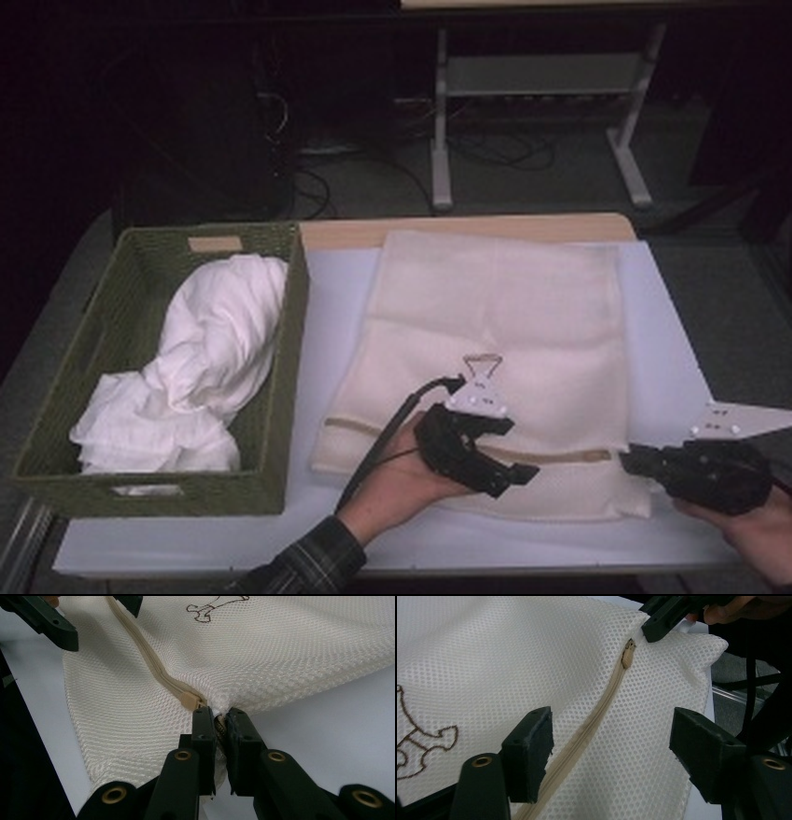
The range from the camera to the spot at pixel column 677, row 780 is 5.9 inches.
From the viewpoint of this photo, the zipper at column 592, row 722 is 6.2 inches away.
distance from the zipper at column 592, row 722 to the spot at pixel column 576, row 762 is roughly 1.3 inches
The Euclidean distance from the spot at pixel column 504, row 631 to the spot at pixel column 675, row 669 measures 7.2 inches.
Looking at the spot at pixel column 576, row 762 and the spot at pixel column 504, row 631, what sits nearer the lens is the spot at pixel column 576, row 762.
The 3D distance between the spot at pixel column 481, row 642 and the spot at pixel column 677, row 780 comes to 8.8 inches.
